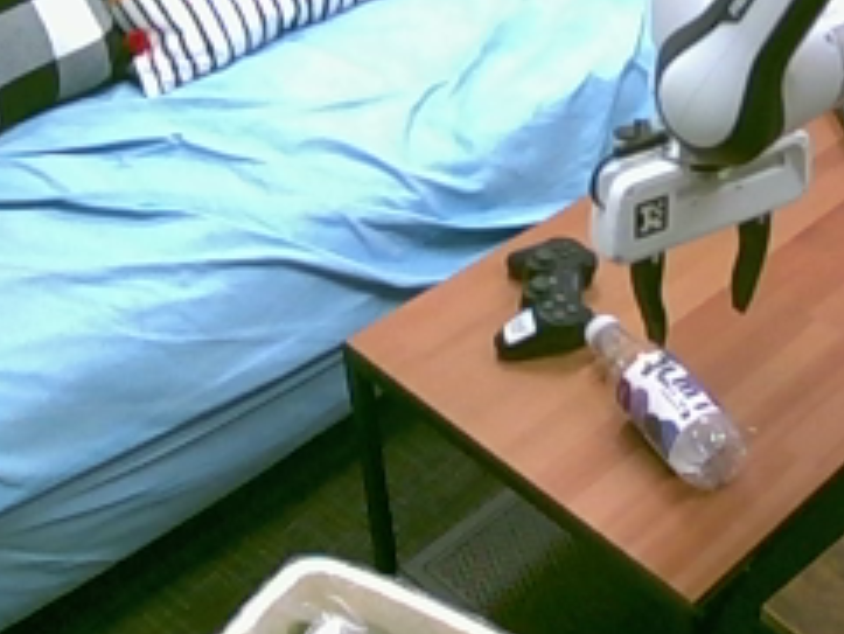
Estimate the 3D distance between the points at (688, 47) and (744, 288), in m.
0.334
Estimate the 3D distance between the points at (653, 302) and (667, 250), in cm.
4.9
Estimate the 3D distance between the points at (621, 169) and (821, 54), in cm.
19.3
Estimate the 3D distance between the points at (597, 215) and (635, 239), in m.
0.035
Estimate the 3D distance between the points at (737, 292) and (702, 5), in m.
0.298
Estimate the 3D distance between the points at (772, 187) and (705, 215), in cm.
6.8
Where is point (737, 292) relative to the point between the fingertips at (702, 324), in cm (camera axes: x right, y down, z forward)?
3.1, -2.5, 1.5
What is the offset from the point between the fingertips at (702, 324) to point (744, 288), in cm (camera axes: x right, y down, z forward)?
3.6, -2.9, 0.4
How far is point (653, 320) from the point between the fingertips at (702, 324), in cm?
5.6
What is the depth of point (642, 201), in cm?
106.1
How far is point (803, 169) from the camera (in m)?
1.147
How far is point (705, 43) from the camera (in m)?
0.899
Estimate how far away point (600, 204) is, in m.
1.066
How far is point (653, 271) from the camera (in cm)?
110.7
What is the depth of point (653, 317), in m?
1.140
